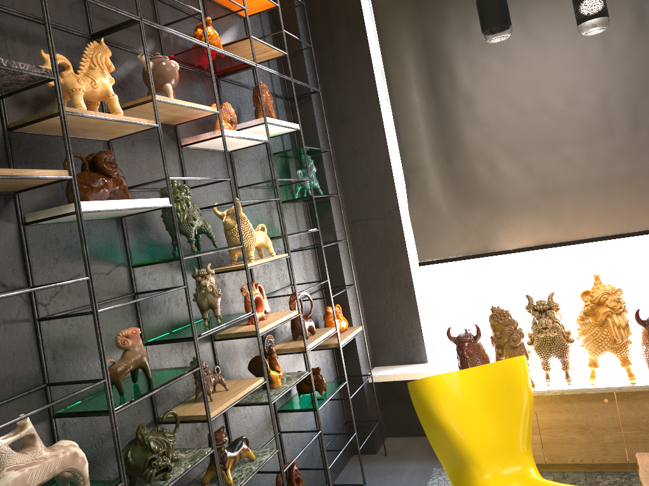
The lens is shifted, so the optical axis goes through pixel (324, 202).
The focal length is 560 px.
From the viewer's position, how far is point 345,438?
413 centimetres

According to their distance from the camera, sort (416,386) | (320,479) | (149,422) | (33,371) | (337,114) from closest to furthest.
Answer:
(33,371) < (149,422) < (416,386) < (320,479) < (337,114)

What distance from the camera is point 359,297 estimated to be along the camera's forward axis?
4413 millimetres

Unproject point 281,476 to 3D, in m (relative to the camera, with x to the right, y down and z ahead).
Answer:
(-0.23, 1.45, 2.96)

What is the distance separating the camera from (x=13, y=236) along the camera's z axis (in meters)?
1.91

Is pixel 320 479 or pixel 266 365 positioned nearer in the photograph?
pixel 266 365

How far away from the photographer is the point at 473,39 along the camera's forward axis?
160 inches

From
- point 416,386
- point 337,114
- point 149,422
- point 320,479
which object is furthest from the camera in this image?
point 337,114

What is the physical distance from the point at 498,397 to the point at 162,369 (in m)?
1.69

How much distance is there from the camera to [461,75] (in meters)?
4.10

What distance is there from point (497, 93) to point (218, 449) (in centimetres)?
298

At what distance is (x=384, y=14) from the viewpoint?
432cm

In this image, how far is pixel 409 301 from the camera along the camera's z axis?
4322 millimetres

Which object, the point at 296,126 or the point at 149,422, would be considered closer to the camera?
the point at 149,422

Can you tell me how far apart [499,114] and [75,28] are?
2847mm

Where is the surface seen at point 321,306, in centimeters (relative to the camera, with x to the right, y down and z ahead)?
(-2, 78, 417)

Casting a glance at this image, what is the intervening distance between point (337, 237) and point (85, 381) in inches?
100

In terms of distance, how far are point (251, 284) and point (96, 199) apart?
1162mm

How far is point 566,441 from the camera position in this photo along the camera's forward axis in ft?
11.1

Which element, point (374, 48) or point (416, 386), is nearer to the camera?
point (416, 386)

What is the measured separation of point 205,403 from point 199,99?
1656mm

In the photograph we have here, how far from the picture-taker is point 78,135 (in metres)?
2.23

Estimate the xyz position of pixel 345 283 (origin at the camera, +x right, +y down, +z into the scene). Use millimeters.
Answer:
(159, 610, 4199)
